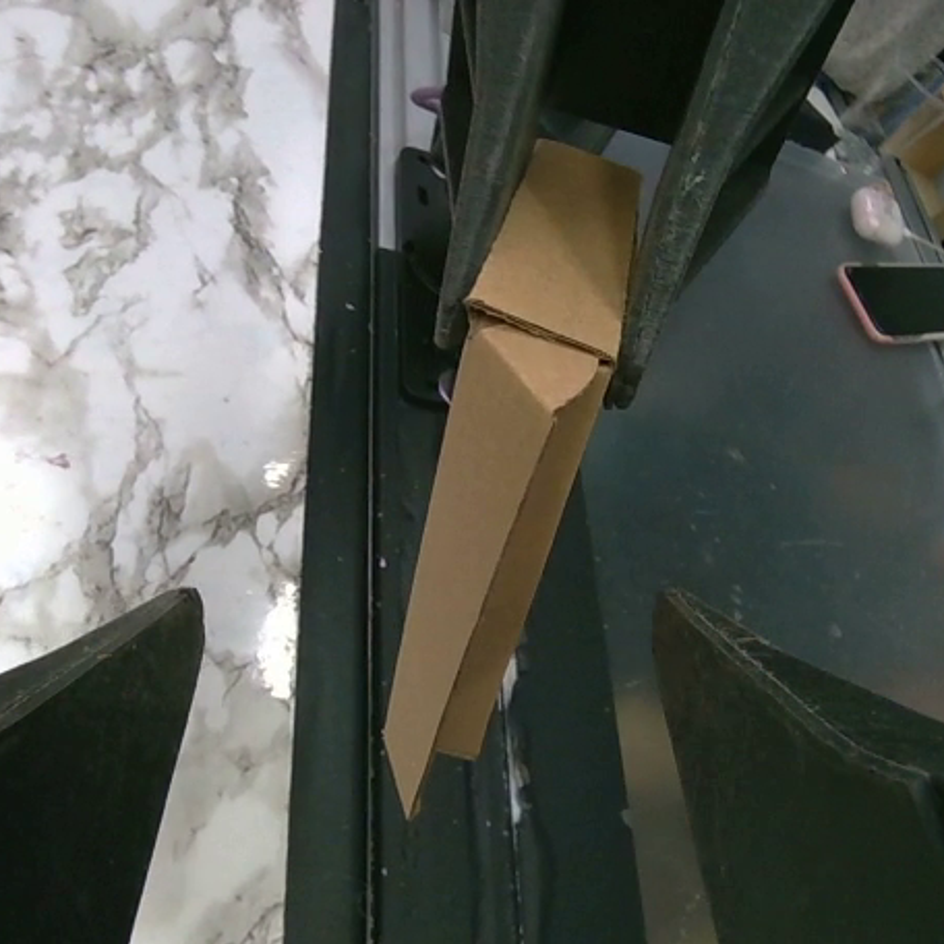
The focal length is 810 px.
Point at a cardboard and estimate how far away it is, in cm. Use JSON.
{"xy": [547, 299], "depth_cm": 13.3}
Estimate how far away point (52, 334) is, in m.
0.38
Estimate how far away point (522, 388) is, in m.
0.12
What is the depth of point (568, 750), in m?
0.39
